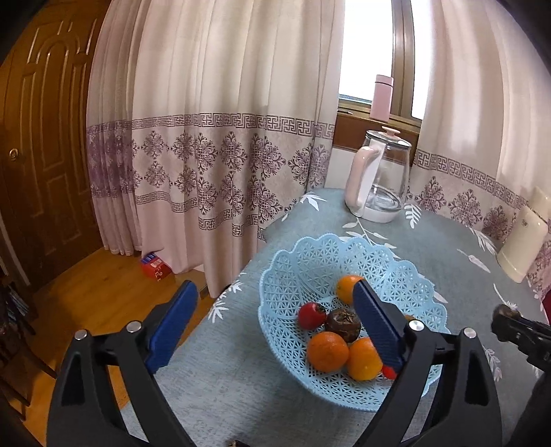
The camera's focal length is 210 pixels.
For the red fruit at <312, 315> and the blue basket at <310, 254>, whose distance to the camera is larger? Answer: The blue basket.
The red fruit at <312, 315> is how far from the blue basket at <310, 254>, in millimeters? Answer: ~79 millimeters.
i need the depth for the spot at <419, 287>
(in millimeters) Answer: ~214 millimeters.
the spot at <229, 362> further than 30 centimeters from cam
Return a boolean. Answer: False
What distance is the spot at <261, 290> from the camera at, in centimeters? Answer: ~18.0 centimeters.
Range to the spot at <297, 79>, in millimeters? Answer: ~516 millimeters.
